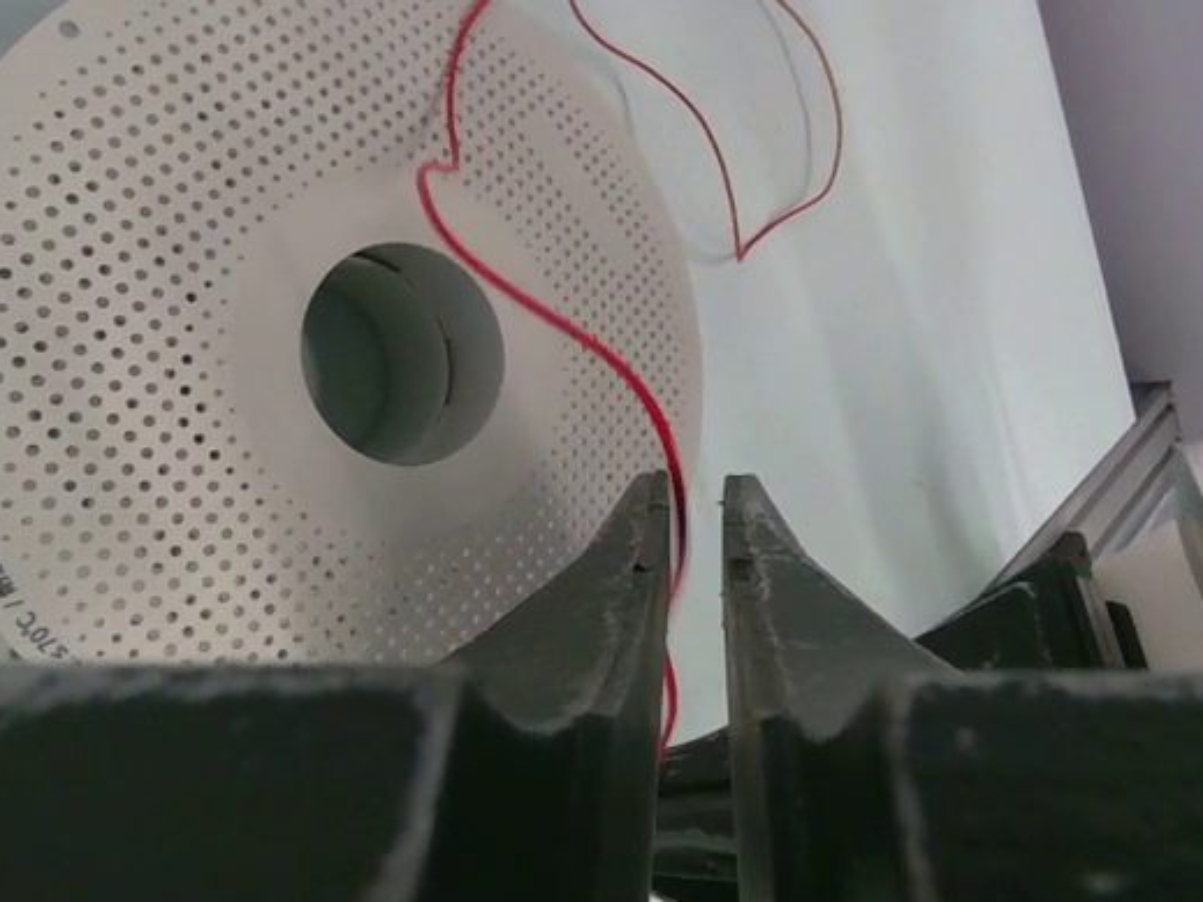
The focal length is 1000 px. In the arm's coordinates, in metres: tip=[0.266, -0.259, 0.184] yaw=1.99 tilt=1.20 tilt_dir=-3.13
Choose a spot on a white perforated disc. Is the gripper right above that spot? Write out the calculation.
White perforated disc: at (137, 511)
Going straight down, the gripper lands at: (353, 513)
Error right in the picture ≈ -0.046 m
Error up in the picture ≈ 0.000 m
Picture right, in the arm's axes = (cos(yaw), sin(yaw)) = (cos(1.99), sin(1.99)) = (-0.407, 0.913)
Picture up, in the arm's axes = (-sin(yaw), cos(yaw)) = (-0.913, -0.407)
Move = error right × picture right + error up × picture up = -0.046 × (-0.407, 0.913) + 0.000 × (-0.913, -0.407) = (0.019, -0.042) m
Goal = tip + move = (0.266, -0.259) + (0.019, -0.042) = (0.285, -0.301) m
Distance to move = √(0.019² + (-0.042)²) = 0.046 m
Lined up (within 0.02 m)? 0.046 ≥ 0.02, so no
